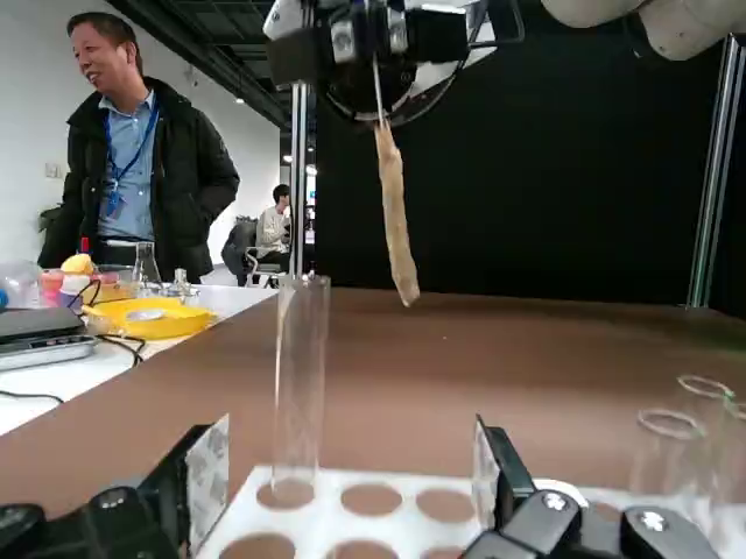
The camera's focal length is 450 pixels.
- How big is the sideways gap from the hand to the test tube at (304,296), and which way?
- left 1.9 centimetres
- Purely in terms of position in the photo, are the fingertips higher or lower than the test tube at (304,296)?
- lower
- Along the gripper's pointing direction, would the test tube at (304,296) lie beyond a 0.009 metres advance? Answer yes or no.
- yes
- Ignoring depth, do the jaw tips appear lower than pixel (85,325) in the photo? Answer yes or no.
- yes
